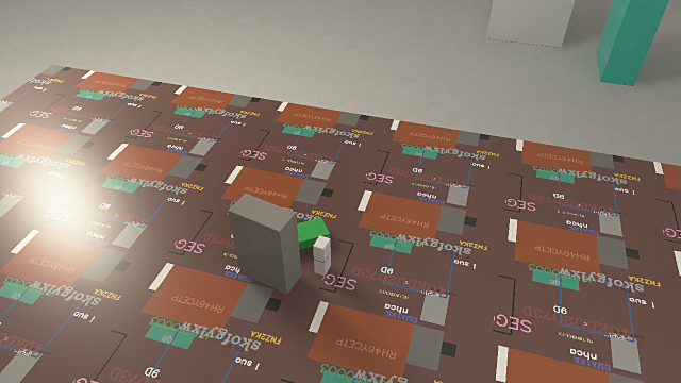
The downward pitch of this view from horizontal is 42°.
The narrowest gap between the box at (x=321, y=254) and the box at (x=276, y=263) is 0.019 m.
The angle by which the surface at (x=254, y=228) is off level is 89°.
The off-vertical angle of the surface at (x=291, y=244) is 0°.
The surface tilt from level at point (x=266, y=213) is 0°.
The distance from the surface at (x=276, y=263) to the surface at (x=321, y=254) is 0.067 m.
